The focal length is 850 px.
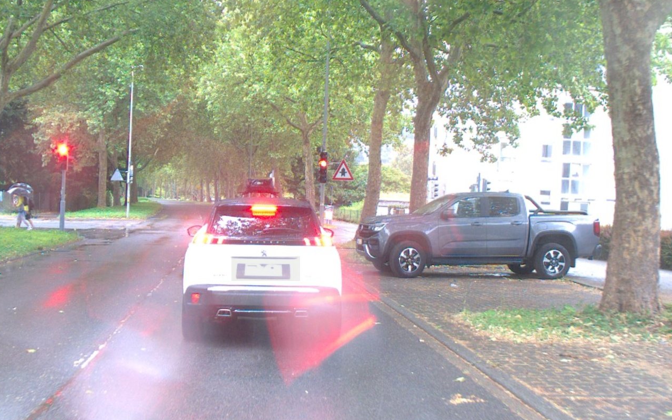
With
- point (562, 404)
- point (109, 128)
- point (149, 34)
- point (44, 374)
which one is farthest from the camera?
point (109, 128)

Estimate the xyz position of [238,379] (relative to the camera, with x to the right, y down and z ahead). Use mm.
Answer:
(-1004, 1660, 8727)

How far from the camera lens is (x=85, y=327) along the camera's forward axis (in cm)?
991

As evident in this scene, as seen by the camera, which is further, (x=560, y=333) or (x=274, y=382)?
(x=560, y=333)

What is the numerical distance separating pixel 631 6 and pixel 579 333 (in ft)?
12.8

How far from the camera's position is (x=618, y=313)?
1071 cm

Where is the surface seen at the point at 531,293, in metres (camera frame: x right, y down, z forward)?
(3.48, 1.43, 15.53)

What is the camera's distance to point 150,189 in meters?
8.81

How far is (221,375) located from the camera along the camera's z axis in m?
8.61

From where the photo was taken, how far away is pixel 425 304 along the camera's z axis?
43.5ft

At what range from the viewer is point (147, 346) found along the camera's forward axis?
872 cm

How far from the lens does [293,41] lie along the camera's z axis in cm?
3496

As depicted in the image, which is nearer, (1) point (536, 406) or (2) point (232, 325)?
(1) point (536, 406)

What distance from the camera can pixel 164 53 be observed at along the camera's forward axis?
109 feet

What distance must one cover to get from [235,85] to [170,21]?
24137 millimetres

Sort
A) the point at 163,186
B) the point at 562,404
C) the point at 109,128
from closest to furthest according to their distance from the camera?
the point at 562,404 < the point at 163,186 < the point at 109,128

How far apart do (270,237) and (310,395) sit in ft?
5.31

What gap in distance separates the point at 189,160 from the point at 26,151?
6547 centimetres

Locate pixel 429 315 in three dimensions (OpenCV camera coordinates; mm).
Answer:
(1277, 1380, 11844)

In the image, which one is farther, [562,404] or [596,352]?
[596,352]

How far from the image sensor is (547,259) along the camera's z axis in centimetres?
1887

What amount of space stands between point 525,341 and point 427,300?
162 inches

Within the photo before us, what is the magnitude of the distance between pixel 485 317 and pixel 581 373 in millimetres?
3219
